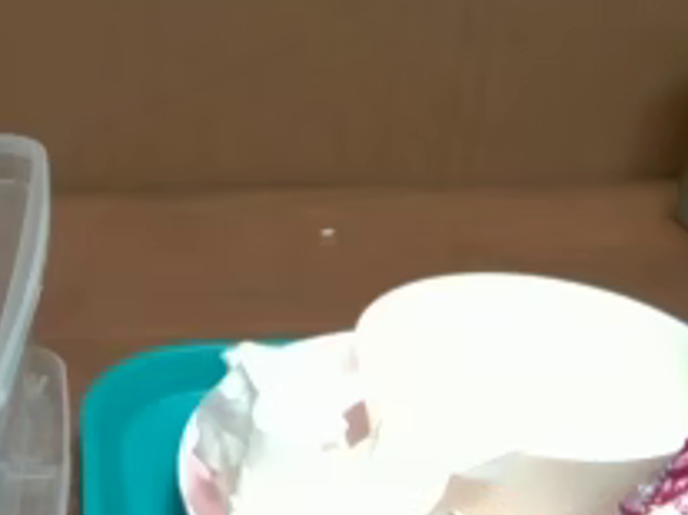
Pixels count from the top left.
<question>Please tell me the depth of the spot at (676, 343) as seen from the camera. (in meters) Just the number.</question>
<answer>0.403</answer>
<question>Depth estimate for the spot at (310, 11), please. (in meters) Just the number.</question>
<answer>0.590</answer>
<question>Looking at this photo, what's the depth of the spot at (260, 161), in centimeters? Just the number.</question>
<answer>62.0</answer>
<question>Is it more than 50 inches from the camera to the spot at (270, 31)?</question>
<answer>no</answer>
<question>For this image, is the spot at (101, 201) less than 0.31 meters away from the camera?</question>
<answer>no</answer>
